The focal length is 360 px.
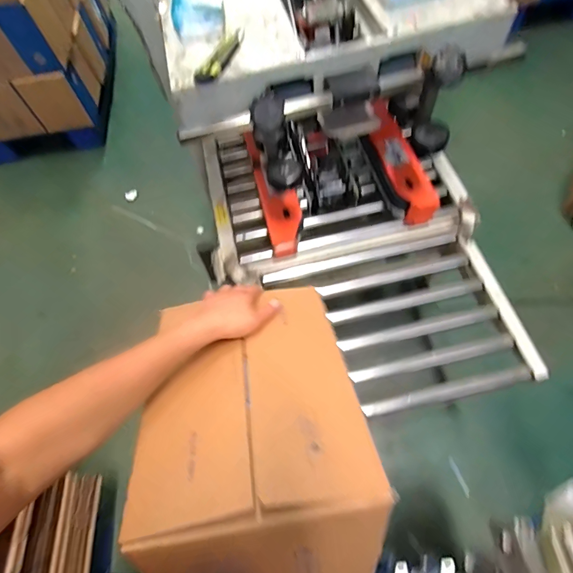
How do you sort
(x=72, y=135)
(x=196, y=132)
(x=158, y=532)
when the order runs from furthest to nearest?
(x=72, y=135) → (x=196, y=132) → (x=158, y=532)

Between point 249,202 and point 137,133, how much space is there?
1.110 metres

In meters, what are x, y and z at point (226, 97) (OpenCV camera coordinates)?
(-0.113, -0.358, 0.685)

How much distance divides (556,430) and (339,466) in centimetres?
132.7

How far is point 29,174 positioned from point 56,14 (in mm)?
755

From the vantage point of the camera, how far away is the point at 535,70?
203.0 cm

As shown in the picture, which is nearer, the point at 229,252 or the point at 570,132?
the point at 229,252

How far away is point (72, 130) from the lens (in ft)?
5.749

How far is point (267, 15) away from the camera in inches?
28.70

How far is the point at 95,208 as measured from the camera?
179.2 centimetres

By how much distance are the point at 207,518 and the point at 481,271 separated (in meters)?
0.844

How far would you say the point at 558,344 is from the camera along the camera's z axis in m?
1.315

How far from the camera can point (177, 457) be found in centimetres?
35.5

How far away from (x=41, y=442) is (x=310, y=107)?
67.7cm

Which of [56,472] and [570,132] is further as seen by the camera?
[570,132]

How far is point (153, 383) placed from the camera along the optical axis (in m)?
0.392

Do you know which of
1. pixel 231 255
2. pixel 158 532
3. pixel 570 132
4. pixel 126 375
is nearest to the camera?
pixel 158 532

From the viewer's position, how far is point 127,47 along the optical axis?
2.126 m

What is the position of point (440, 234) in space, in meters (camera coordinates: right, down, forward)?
(0.398, -0.135, 0.951)

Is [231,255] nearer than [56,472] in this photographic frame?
No

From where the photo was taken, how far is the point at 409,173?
92.8 centimetres

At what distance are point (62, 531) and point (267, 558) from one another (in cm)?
83.5

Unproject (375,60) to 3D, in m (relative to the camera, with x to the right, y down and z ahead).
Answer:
(0.171, -0.438, 0.706)
